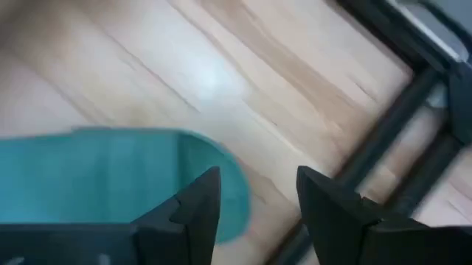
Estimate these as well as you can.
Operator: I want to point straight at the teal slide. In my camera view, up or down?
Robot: Down
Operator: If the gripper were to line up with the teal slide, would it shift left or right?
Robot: Left
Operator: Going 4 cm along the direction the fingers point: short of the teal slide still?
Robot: Yes
